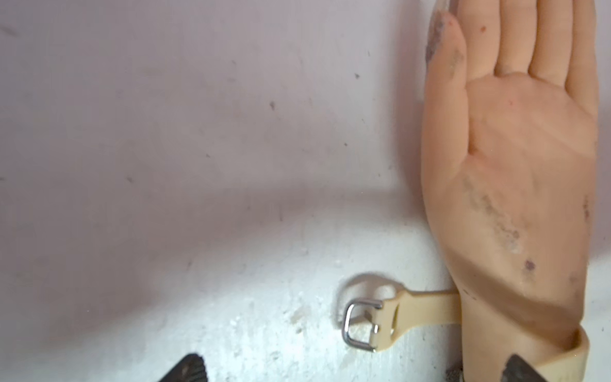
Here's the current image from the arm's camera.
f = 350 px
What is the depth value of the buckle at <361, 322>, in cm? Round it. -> Roughly 15cm.
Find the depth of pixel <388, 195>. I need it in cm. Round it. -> 14cm from the camera.
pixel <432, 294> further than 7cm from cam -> yep
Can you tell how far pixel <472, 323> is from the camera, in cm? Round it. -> I'd estimate 15cm.
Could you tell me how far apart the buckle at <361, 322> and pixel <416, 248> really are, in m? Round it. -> I'd say 0.04m.
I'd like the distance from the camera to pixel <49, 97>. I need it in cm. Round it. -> Close to 10cm.
